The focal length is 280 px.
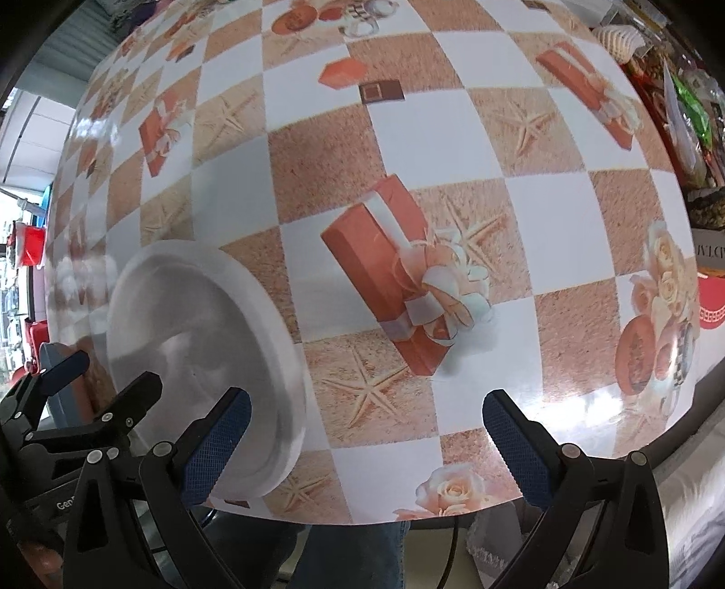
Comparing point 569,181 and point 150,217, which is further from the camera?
point 150,217

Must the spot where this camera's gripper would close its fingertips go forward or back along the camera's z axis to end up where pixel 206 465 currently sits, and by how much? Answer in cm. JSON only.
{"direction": "back", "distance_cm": 6.0}

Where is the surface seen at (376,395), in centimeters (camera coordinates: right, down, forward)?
(0.8, 5.5, 17.0)

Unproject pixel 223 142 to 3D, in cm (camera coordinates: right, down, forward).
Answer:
(-11.3, -13.2, 17.6)

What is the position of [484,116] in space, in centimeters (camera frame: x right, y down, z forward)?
(8.3, -13.2, 14.6)

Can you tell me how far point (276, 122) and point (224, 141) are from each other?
0.048 meters

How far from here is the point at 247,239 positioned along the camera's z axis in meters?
0.176

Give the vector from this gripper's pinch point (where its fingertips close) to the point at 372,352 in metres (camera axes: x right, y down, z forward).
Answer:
(0.004, -0.009, 0.040)

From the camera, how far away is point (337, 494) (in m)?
0.176

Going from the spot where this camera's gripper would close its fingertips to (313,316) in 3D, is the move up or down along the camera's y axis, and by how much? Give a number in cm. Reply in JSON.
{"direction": "up", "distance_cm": 3.1}

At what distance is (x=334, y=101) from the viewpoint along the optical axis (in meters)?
0.161

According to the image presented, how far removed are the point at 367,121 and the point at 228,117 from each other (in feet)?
0.399

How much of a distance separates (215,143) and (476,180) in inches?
7.97

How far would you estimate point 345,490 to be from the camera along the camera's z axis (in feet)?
0.574

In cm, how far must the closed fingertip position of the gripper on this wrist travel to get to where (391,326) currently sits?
4.7

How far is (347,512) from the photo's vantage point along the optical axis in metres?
0.175

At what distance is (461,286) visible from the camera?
0.522ft

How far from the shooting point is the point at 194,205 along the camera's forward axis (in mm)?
182

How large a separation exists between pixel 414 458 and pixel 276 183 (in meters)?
0.208

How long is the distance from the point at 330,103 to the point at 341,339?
167 mm

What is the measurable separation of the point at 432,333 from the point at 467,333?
2.2 cm

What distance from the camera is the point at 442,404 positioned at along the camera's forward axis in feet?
0.538

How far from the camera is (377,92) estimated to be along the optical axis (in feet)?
0.512
